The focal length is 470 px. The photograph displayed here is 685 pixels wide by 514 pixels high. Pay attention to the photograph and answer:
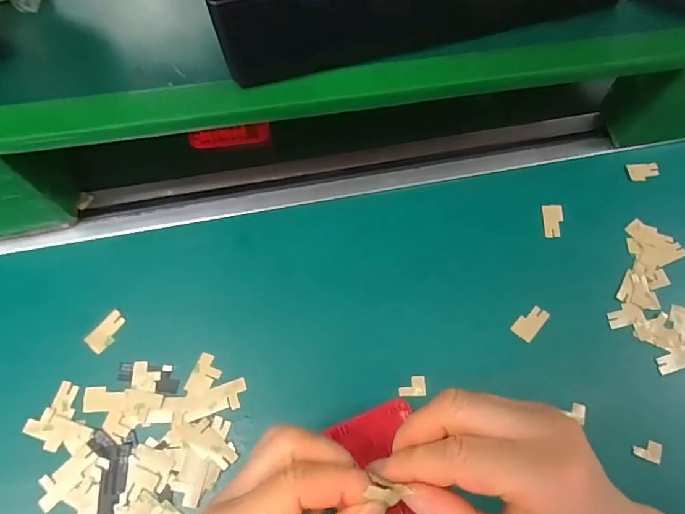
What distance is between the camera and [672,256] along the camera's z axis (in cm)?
34.4

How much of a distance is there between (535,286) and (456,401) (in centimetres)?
25.6

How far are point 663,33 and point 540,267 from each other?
19.7 cm

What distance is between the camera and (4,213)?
1.058 feet

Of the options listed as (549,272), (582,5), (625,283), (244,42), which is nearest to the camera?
(244,42)

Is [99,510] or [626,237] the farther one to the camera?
[626,237]

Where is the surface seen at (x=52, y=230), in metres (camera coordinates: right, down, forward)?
(-0.207, -0.019, 0.352)

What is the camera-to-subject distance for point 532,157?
374mm

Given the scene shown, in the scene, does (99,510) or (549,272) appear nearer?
(99,510)

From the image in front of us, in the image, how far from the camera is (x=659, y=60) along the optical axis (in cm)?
28.9

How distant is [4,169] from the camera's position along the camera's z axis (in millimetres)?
283

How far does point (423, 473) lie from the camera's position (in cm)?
18.4

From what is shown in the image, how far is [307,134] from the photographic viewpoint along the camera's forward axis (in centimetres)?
41.6

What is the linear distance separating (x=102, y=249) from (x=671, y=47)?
523 millimetres

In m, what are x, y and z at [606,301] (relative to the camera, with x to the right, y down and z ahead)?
(0.210, 0.035, 0.359)

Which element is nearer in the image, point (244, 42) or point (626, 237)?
point (244, 42)

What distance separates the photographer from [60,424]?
305 millimetres

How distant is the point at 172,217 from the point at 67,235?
2.99 inches

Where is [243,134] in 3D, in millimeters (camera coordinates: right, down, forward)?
(-77, -97, 377)

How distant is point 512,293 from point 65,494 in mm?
368

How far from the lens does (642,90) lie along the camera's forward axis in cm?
32.8

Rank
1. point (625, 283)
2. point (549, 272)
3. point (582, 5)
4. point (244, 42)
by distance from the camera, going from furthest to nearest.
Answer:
1. point (549, 272)
2. point (625, 283)
3. point (582, 5)
4. point (244, 42)

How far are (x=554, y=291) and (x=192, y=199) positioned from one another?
31.1 centimetres
